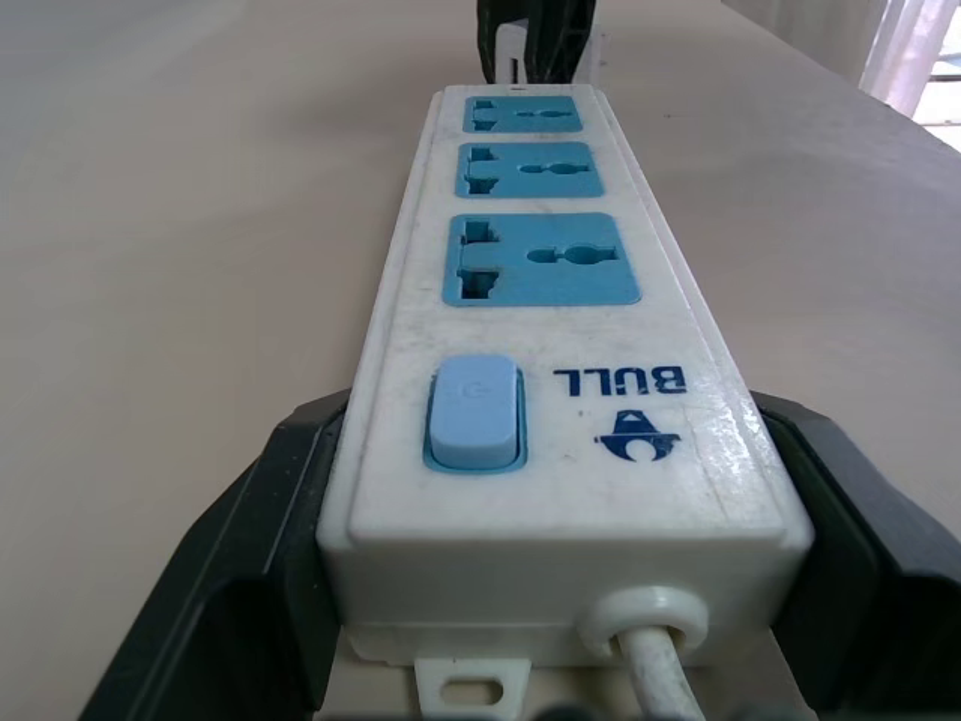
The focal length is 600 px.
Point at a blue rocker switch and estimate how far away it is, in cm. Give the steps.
Position in the image: (472, 427)
Endpoints: (430, 413), (517, 413)
Size in the image = 517 − 430 = 87 px
True size ≈ 1.1 cm
Distance = focal length × true size / size in the image = 600 × 1.1 / 87 = 7.6 cm
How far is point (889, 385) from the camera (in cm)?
12.9
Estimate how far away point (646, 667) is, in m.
0.07
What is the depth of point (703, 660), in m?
0.08
